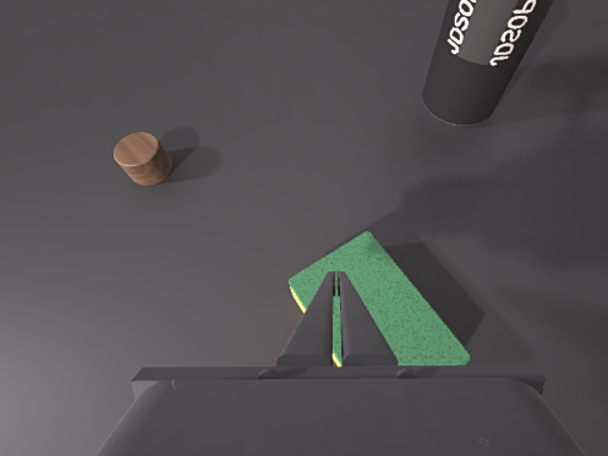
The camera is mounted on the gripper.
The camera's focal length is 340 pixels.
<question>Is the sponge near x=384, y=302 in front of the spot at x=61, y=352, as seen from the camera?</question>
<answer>Yep</answer>
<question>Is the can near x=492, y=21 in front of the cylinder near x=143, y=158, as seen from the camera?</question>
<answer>Yep</answer>
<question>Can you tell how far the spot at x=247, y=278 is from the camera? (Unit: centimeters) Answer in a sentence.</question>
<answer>From where the picture was taken, the spot at x=247, y=278 is about 23.9 centimeters away.</answer>
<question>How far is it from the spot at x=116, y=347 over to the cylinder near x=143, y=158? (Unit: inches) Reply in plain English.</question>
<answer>Straight-line distance, the spot at x=116, y=347 to the cylinder near x=143, y=158: 5.2 inches.</answer>
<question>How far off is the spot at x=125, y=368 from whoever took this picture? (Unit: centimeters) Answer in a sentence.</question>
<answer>In camera coordinates, the spot at x=125, y=368 has a depth of 21.8 centimeters.</answer>
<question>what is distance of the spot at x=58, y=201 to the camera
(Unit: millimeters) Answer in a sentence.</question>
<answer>From the viewpoint of this photo, the spot at x=58, y=201 is 281 millimeters away.</answer>
